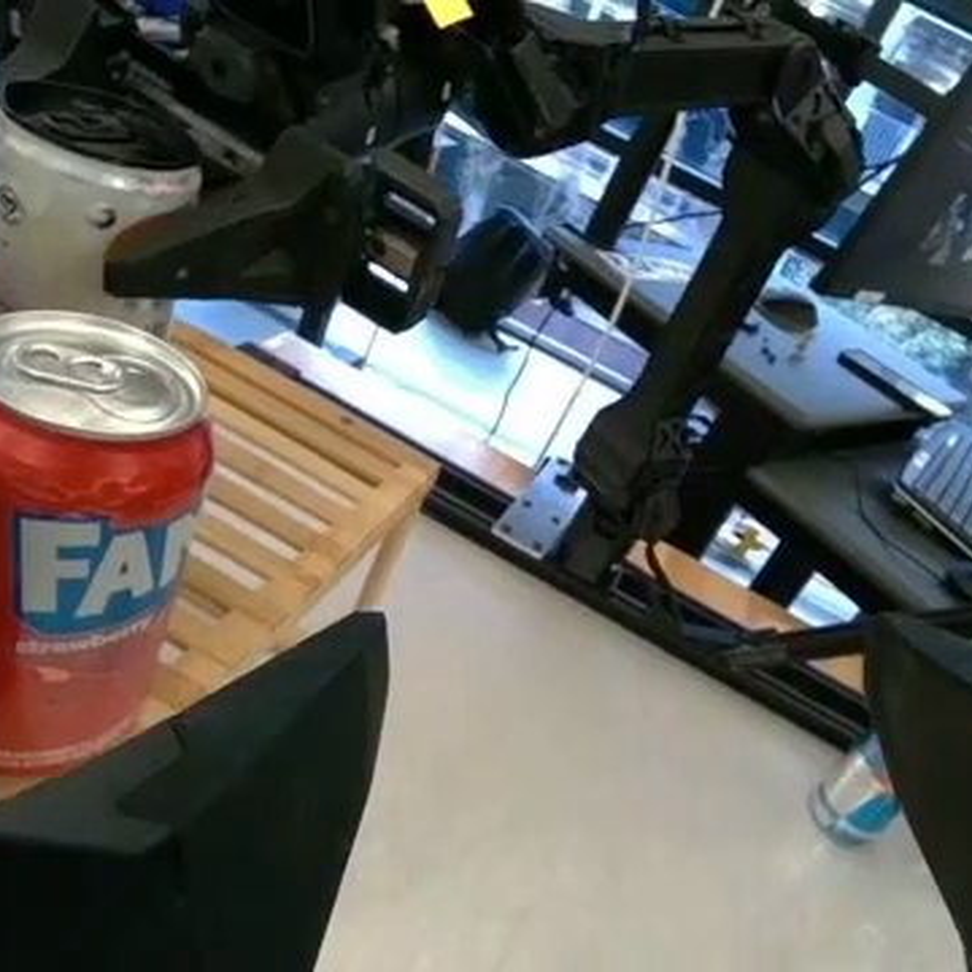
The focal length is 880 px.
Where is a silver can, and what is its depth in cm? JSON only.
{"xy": [87, 163], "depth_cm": 23.0}
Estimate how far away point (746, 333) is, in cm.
114.1
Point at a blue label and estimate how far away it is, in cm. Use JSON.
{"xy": [93, 571], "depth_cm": 20.9}
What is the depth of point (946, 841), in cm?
8.8
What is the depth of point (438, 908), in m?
0.462
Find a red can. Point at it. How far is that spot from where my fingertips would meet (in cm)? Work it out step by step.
Where the fingertips would meet: pixel (623, 647), depth ≈ 11.0 cm
Red can: pixel (68, 430), depth ≈ 19.3 cm
Ahead = object depth - fingertip depth = 19.3 - 11.0 = 8.3 cm
Right of the fingertips ≈ -11.5 cm
Down from the fingertips ≈ -3.3 cm
Total distance = √(ahead² + right² + down²) = √(8.3² + (-11.5)² + (-3.3)²) = 14.6 cm
